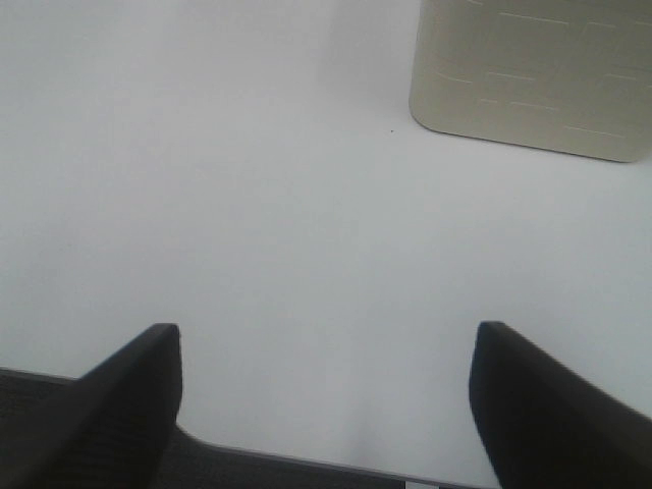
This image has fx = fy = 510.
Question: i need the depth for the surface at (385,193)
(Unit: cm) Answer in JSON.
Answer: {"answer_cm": 41.4}

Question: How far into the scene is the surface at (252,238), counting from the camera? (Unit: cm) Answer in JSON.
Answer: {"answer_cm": 38.5}

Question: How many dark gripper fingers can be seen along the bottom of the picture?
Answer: Two

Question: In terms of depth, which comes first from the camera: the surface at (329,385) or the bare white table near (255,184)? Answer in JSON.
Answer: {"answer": "surface at (329,385)"}

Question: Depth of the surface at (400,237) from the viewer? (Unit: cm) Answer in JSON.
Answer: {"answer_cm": 39.1}

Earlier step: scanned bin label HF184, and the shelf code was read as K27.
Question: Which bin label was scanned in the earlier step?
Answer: The bin label scanned was HF184.

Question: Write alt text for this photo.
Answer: A gripper's two dark fingers reach over a mostly empty white surface with a beige object at the top right.

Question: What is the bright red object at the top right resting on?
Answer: It's beige, not red, and it's on a white surface.

